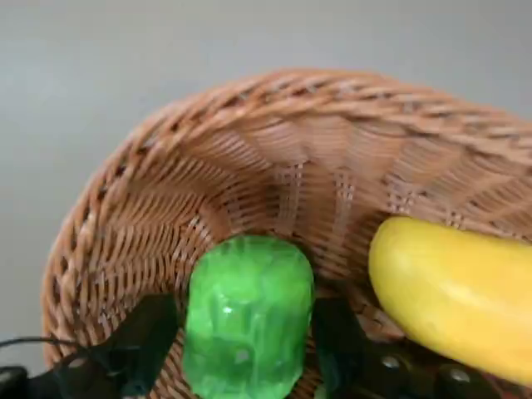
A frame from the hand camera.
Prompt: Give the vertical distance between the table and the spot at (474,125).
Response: 2.7 inches

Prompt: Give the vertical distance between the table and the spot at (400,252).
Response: 2.2 inches

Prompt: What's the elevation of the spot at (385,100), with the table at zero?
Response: 2.7 inches

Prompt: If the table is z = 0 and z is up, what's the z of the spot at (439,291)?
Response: 2.5 inches

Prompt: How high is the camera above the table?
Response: 7.9 inches

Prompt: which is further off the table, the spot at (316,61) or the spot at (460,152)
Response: the spot at (460,152)

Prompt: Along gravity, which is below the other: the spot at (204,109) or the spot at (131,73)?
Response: the spot at (131,73)

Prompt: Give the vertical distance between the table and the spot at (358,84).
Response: 2.8 inches

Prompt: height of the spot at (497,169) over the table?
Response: 2.3 inches

